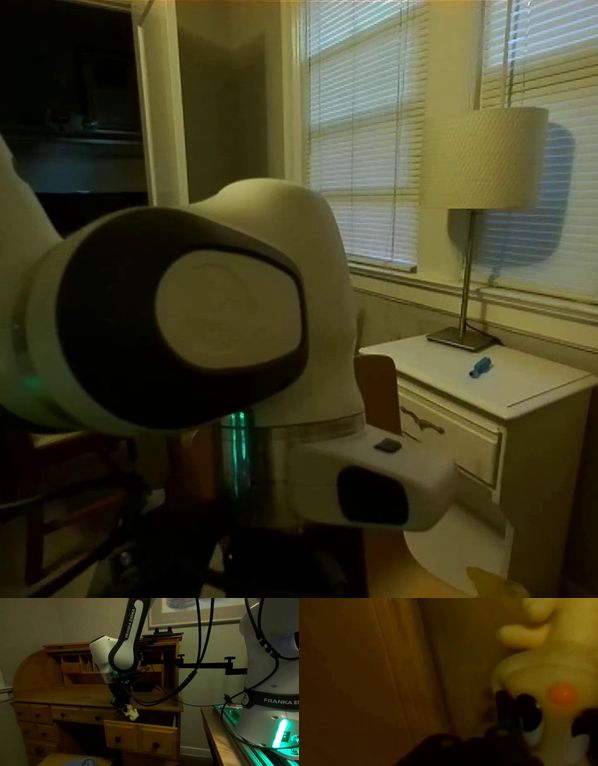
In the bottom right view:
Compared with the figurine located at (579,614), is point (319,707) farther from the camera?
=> yes
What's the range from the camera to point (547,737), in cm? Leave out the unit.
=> 15.8
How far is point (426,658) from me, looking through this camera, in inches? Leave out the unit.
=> 8.4
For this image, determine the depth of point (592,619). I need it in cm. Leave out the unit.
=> 16.8
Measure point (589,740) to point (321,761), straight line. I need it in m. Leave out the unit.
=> 0.177
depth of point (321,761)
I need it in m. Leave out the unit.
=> 0.256
